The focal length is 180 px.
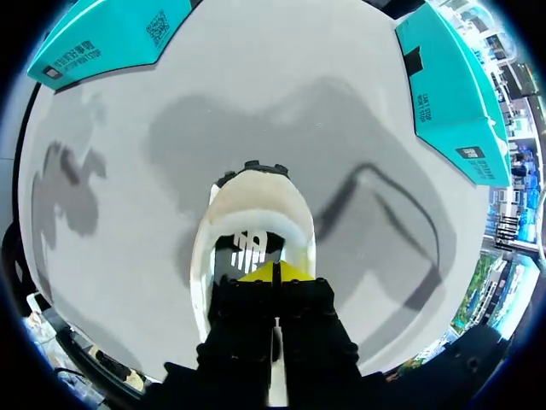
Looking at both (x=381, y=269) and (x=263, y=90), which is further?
(x=381, y=269)

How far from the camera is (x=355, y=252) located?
8.15 inches

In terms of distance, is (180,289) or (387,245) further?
(387,245)

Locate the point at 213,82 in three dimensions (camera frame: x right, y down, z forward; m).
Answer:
(-0.073, -0.131, 0.169)

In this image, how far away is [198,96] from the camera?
16.8 cm

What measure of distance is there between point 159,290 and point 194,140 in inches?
7.47

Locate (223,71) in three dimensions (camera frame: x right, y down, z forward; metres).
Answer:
(-0.063, -0.148, 0.170)

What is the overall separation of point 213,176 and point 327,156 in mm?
124

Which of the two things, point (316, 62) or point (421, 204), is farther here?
point (421, 204)

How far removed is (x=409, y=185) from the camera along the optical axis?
0.218 metres

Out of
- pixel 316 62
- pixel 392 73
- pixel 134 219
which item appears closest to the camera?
pixel 134 219

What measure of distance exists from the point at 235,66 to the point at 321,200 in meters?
0.189

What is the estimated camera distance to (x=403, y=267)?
226 millimetres

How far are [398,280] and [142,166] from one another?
1.311 ft

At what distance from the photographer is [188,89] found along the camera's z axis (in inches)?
6.49

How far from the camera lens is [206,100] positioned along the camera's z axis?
17.0 cm

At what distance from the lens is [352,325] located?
217mm

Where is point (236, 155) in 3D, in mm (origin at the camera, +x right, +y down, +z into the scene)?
(-41, -43, 179)

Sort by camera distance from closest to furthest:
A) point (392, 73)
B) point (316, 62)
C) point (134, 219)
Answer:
point (134, 219) → point (316, 62) → point (392, 73)

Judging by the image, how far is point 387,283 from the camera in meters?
0.222

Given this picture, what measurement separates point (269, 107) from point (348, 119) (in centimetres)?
9.8

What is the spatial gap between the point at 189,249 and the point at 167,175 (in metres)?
0.084

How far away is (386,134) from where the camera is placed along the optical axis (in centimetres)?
20.7
